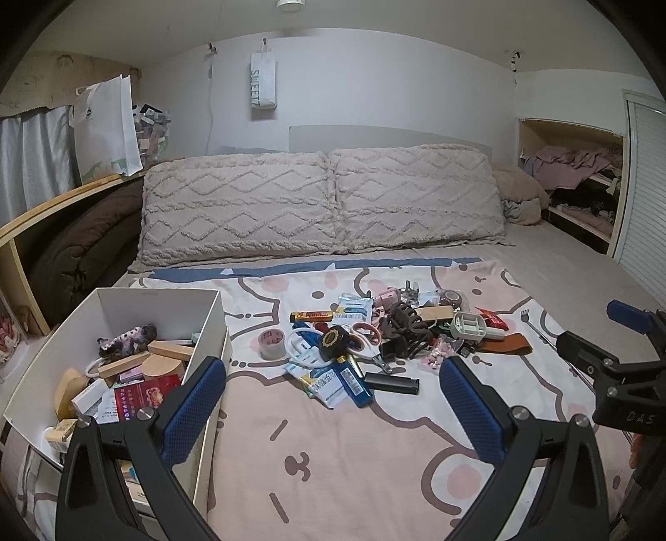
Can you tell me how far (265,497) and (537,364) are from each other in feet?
1.45

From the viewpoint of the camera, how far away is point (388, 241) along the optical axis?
2.502ft

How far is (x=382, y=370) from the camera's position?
354 millimetres

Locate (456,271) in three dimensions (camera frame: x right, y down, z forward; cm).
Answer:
(30.6, -3.4, 56.7)

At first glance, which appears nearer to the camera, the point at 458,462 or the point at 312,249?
the point at 458,462

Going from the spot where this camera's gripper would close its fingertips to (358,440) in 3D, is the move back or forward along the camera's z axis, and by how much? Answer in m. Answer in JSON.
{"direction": "forward", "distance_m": 0.126}

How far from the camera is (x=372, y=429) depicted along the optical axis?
268 millimetres

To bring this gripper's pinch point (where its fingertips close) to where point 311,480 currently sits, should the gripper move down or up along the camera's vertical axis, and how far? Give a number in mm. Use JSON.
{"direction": "down", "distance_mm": 171}

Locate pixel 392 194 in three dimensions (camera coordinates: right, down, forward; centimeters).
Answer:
(20.4, -29.7, 78.1)

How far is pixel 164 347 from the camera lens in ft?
0.97

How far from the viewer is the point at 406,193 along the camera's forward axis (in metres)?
0.78

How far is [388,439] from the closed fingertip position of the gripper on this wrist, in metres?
0.20

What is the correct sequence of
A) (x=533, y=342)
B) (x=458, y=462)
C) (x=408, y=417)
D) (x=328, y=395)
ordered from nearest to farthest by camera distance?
(x=458, y=462), (x=408, y=417), (x=328, y=395), (x=533, y=342)

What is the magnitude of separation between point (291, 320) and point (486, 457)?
0.42 metres

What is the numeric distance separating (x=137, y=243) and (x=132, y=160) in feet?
0.97

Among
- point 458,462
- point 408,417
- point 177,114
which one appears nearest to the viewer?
point 458,462

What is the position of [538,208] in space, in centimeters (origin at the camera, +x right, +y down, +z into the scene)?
(106.1, -39.2, 93.6)

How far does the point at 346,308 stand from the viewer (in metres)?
0.45

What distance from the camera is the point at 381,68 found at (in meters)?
0.90

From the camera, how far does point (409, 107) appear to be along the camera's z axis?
102.1cm

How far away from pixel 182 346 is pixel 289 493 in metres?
0.23

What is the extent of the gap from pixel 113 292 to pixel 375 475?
470 millimetres

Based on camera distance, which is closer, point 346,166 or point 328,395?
point 328,395

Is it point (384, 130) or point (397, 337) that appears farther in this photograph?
point (384, 130)

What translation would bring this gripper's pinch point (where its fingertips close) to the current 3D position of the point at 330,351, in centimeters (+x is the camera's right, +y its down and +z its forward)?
(0.1, 5.8, 22.5)

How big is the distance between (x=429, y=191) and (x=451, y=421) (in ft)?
2.44

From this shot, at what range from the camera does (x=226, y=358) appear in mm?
355
